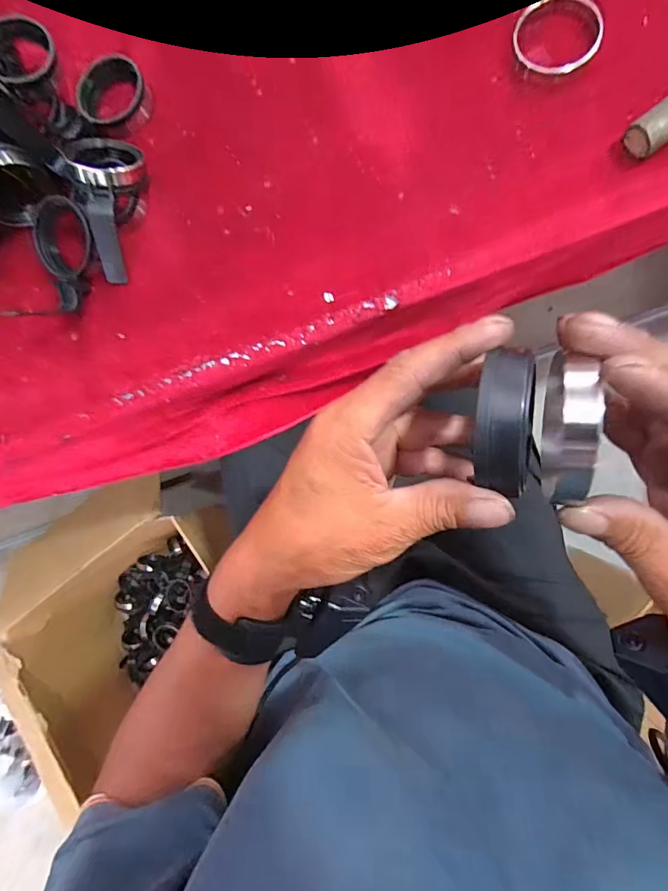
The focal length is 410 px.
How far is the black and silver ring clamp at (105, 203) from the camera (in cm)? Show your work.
Edges: (84, 138), (127, 282)
Real span ≈ 14.6 cm
Span in pixels = sqrt((127 - 84)^2 + (282 - 138)^2) = 150 px
Distance from the camera = focal length * real span / span in pixels = 410 * 14.6 / 150 = 39.9 cm
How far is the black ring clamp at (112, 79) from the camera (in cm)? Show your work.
Edges: (111, 55), (111, 129)
Real span ≈ 7.5 cm
Span in pixels = 129 - 55 = 74 px
Distance from the camera = focal length * real span / span in pixels = 410 * 7.5 / 74 = 41.6 cm
